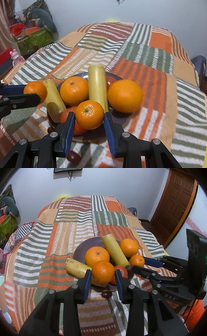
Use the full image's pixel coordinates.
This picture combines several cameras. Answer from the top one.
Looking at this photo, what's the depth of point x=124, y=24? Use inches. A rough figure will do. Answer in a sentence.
The distance between the lens and point x=124, y=24 is 21 inches.

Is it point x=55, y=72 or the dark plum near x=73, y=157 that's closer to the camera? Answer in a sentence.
In the depth comparison of point x=55, y=72 and the dark plum near x=73, y=157, the closer one is the dark plum near x=73, y=157.

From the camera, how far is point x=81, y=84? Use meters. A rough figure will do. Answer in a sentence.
The camera sees point x=81, y=84 at a depth of 0.20 meters.

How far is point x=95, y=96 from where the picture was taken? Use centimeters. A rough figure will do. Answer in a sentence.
Seen from the camera, point x=95, y=96 lies at a depth of 18 centimeters.

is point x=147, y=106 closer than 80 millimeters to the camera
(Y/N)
N.

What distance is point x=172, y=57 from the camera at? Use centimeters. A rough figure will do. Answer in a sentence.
Point x=172, y=57 has a depth from the camera of 34 centimeters.

